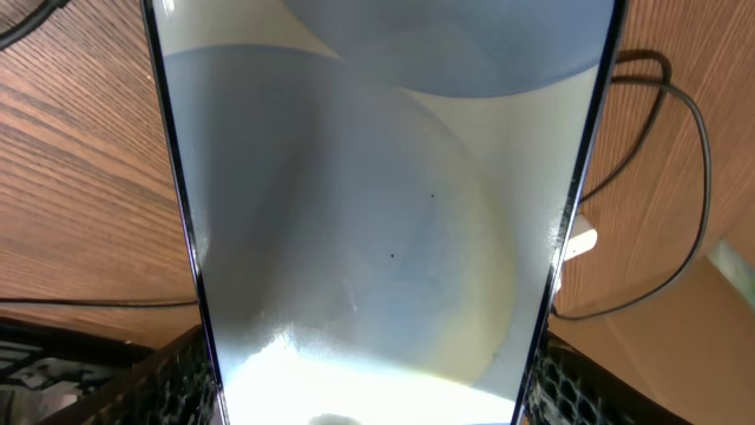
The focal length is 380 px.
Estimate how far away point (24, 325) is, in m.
0.315
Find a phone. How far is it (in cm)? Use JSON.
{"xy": [381, 122], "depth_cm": 6.7}
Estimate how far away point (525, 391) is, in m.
0.088
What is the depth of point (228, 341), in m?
0.084
